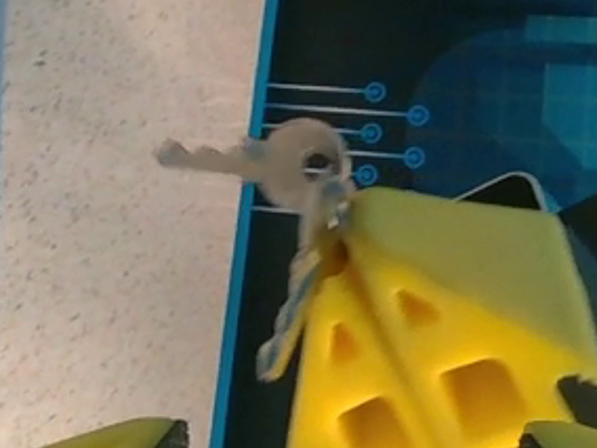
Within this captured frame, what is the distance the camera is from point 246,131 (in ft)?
2.15

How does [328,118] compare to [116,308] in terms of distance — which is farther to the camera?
[328,118]

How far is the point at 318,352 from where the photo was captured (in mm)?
119

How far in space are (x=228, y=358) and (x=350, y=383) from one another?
1.903ft

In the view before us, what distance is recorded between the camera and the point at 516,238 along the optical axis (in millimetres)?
125

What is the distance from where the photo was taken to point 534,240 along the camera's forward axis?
126 mm

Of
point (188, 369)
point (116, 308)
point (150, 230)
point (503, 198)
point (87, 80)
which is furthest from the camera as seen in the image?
point (188, 369)

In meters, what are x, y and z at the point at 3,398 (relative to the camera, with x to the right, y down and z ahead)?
(-0.122, 0.072, 0.350)

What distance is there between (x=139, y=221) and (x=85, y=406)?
0.10m

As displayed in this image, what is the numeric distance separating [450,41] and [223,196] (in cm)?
25.1

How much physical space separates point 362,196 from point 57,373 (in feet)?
1.01

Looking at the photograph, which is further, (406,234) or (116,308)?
(116,308)

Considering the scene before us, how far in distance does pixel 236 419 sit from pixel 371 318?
607 mm

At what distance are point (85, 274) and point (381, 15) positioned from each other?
1.366ft

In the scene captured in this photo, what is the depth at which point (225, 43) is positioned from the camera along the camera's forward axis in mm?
581

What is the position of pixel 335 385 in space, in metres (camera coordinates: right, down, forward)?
(0.005, 0.023, 0.120)

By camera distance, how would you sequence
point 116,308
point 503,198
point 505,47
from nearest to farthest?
point 503,198, point 116,308, point 505,47

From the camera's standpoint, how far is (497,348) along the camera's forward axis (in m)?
0.11

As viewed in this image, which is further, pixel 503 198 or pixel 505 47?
pixel 505 47

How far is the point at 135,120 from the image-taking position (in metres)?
0.45

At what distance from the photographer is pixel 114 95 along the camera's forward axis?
41.9 centimetres

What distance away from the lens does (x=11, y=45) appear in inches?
12.80

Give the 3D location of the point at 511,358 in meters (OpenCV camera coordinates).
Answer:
(0.029, 0.018, 0.110)
